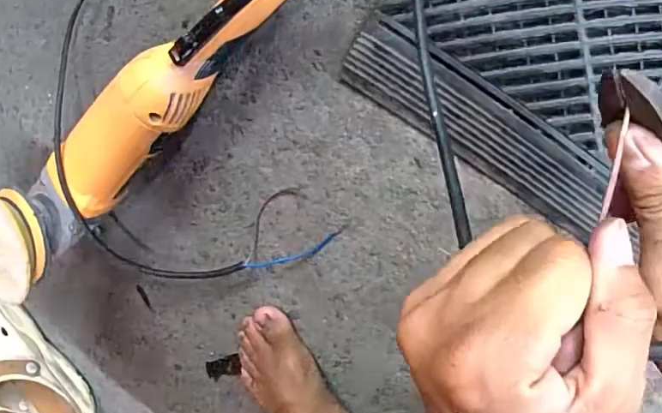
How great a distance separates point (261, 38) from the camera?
16.43 inches

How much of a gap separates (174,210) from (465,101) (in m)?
0.29

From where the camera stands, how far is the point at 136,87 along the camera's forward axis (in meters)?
0.37

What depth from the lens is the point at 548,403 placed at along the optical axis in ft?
0.41

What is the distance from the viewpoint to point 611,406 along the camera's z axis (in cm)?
12.4

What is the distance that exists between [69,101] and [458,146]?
406 mm

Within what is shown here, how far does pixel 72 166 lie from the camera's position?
16.58 inches

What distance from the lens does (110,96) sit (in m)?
0.39

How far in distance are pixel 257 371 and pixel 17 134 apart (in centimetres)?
40.4

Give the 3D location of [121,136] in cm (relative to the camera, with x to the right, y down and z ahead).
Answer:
(-16.8, -5.8, 39.4)

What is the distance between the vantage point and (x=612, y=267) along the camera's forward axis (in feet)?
0.41

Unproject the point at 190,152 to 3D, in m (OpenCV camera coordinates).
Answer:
(-0.131, -0.051, 0.475)

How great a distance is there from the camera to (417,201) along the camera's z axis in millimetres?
412

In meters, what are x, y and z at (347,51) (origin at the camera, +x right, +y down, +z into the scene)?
(0.009, -0.118, 0.394)

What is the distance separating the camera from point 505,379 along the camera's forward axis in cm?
12.1
